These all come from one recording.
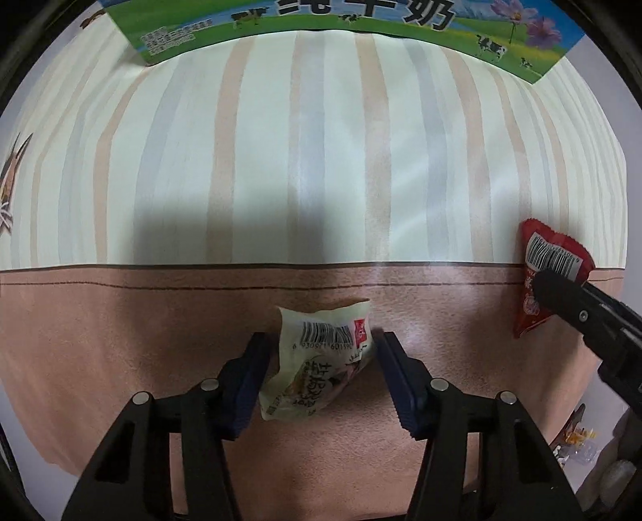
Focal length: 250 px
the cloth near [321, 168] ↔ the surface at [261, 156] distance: 1.1 inches
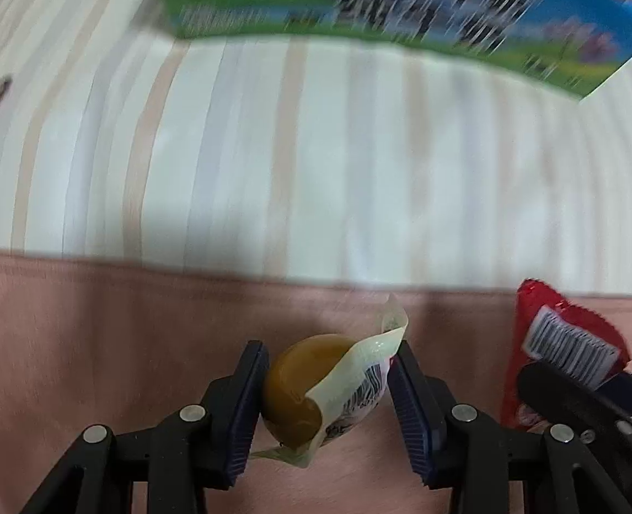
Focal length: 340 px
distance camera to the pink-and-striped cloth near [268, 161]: 5.8 inches
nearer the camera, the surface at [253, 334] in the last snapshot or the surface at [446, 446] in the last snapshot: the surface at [446, 446] in the last snapshot
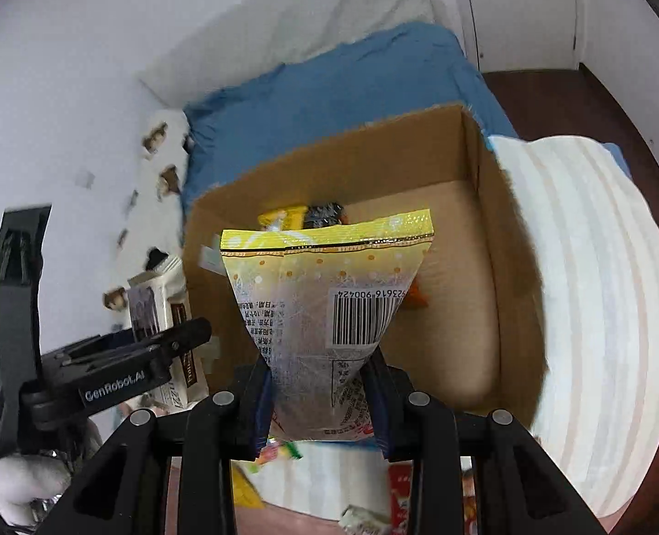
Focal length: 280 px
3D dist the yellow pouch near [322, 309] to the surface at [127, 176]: 55.7 inches
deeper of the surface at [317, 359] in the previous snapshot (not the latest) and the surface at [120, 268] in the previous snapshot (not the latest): the surface at [120, 268] in the previous snapshot (not the latest)
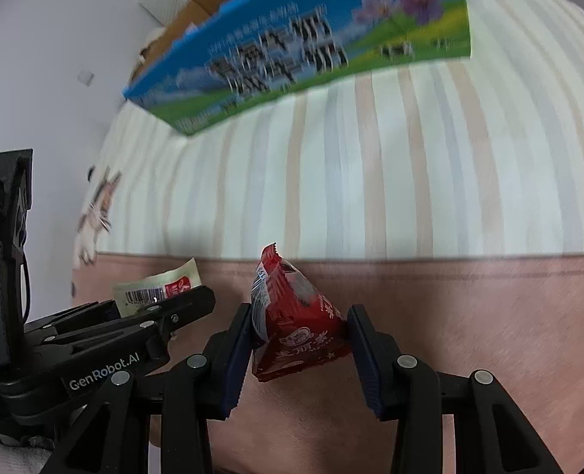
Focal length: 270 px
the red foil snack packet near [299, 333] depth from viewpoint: 3.8 inches
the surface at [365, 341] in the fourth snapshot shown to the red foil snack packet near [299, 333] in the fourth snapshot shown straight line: 1.0 inches
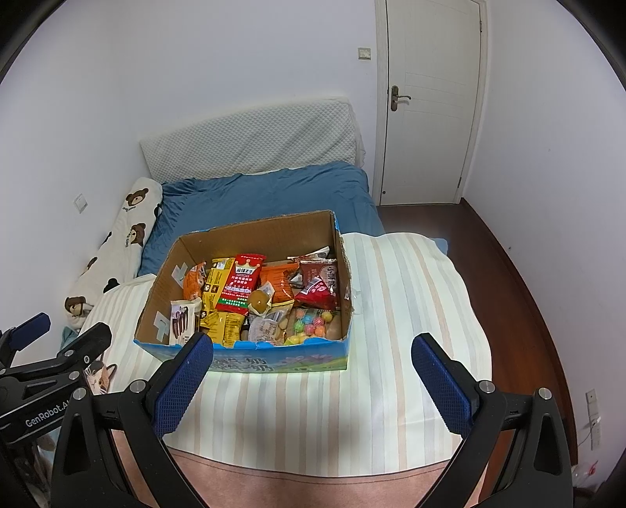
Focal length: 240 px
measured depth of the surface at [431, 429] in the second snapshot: 2.7 inches
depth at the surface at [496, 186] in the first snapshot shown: 4.3 inches
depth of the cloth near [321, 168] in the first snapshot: 4.1 inches
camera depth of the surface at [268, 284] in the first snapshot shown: 4.2 inches
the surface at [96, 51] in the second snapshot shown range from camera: 5.6 inches
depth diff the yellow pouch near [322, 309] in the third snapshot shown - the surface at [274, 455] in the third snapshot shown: -7.8 inches
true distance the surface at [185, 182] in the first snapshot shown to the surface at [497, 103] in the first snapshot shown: 7.6 inches
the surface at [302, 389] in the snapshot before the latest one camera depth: 7.0 inches
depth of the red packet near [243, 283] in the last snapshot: 16.8 inches
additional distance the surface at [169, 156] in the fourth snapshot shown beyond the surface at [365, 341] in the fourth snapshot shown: 8.6 inches
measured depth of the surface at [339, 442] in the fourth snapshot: 6.0 inches
